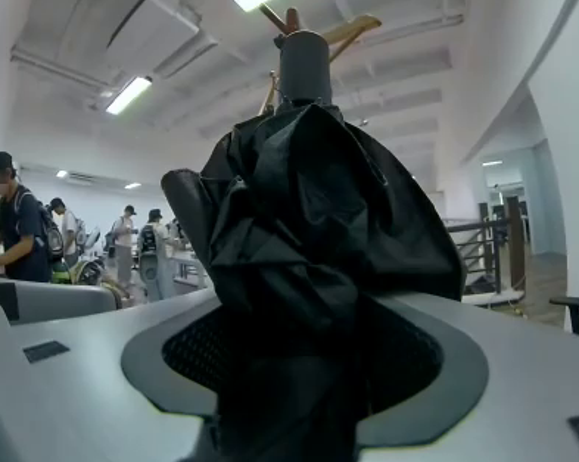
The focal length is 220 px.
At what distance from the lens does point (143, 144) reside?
3.767 meters

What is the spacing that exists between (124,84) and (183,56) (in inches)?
40.97

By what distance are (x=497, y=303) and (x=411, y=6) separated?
3.547m

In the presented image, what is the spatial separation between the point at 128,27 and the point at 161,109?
2514mm

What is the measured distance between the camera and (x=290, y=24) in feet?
1.180

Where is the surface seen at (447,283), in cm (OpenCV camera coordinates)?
(7.3, 2.8, 9.3)

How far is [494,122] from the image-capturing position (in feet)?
5.780

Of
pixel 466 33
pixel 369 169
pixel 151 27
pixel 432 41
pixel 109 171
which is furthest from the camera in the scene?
pixel 109 171

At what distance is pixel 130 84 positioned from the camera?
1916mm

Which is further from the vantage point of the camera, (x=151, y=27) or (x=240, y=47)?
(x=240, y=47)

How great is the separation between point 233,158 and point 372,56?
357.5 cm

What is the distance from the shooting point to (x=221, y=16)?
5.212ft

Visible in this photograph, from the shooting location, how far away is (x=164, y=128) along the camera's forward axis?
4.013 meters

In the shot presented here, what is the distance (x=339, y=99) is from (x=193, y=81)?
2537 mm

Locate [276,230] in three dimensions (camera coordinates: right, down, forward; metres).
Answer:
(-0.006, 0.000, 0.094)

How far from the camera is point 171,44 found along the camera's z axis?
4.669ft

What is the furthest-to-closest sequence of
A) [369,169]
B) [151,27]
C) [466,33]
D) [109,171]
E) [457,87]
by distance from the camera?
[109,171] → [457,87] → [466,33] → [151,27] → [369,169]

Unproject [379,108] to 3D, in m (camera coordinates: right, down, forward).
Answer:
(1.740, -2.317, 3.617)

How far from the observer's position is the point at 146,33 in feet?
4.055

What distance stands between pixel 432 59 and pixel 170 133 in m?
5.089

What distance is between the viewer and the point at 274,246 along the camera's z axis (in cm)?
9.2

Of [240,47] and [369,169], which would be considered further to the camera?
[240,47]

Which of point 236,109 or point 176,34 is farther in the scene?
point 236,109
